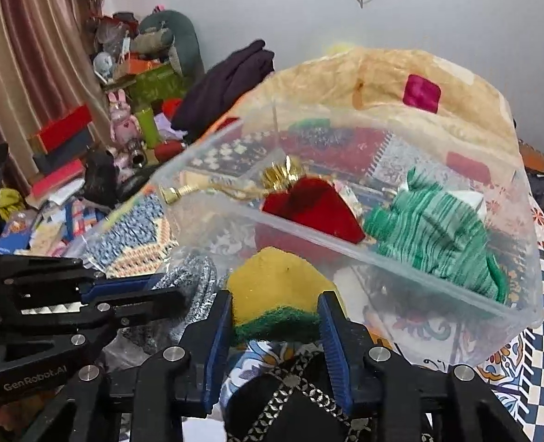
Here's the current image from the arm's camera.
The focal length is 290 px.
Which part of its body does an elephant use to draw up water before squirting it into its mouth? An elephant uses its trunk to draw up water.
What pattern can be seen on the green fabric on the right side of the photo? The green fabric has a pattern of lighter stripes.
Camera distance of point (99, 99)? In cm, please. 148.5
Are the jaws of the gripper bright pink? No, they are dark.
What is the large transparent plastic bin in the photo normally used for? It is normally used for storing and carrying items.
